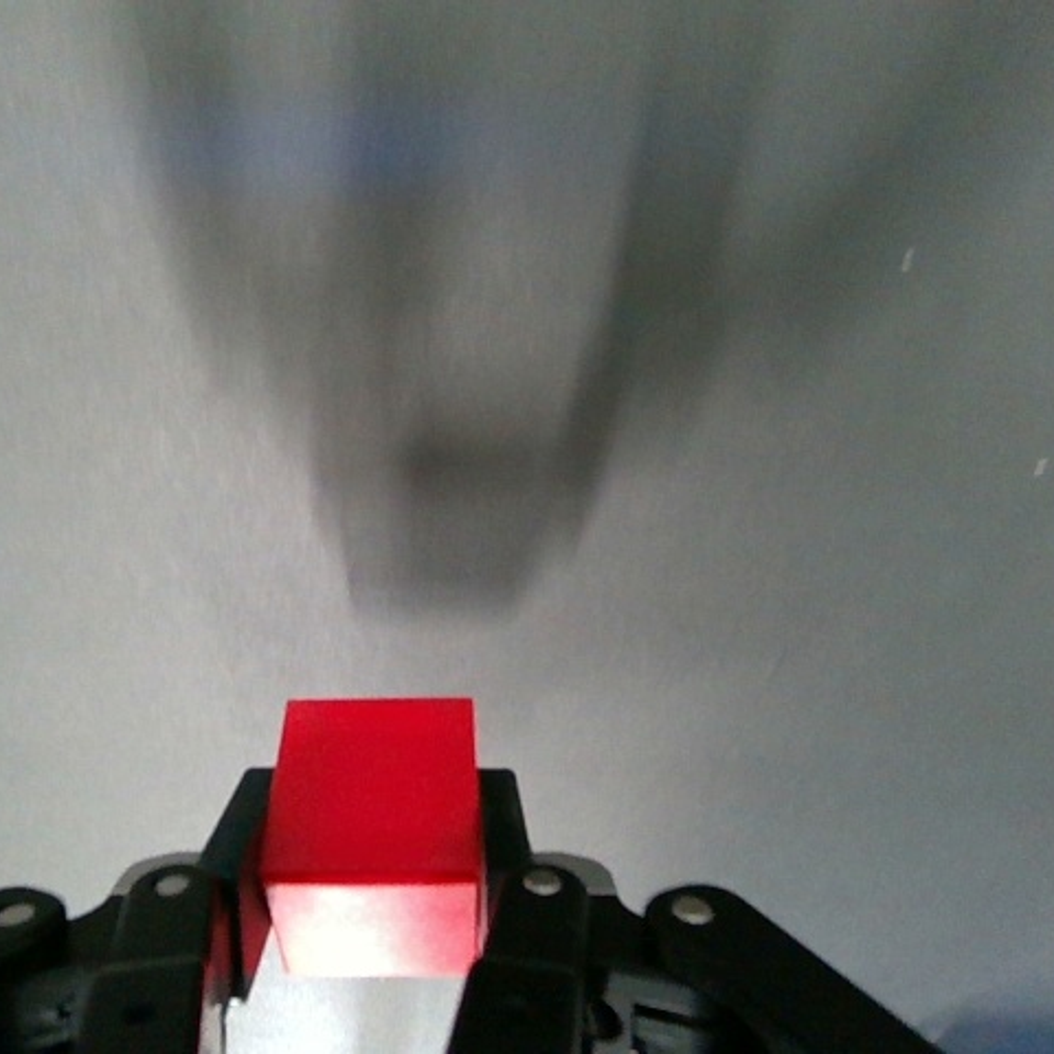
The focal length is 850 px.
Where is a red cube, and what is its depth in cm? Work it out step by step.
Pixel: (374, 817)
Edge pixels: (373, 699), (373, 976)
Apparent span = 976 - 699 = 277 px
Physical span ~ 4.7 cm
Depth = focal length * physical span / apparent span = 850 * 4.7 / 277 = 14.4 cm
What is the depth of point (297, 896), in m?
0.13
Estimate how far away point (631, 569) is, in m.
0.18
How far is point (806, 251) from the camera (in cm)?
13.5
